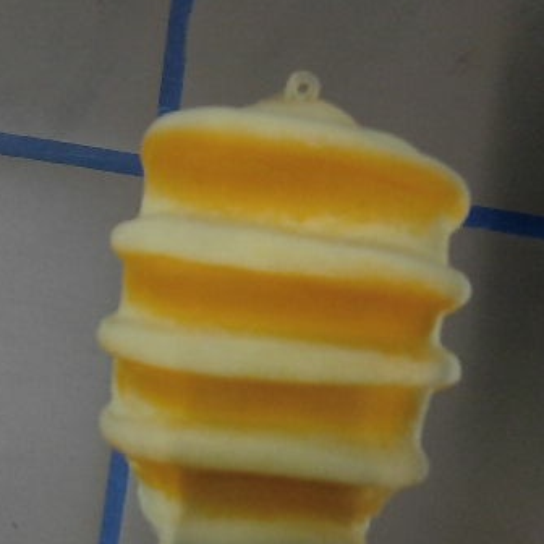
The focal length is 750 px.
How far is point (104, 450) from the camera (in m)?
0.371
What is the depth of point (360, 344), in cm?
12.8
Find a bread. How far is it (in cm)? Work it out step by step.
Position in the image: (277, 342)
Edge pixels: (103, 347), (441, 341)
Apparent size = √((441 - 103)² + (347 - 341)²) = 338 px
Real size ≈ 6.0 cm
Depth = focal length × real size / apparent size = 750 × 6.0 / 338 = 13.3 cm
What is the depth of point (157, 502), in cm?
13.1
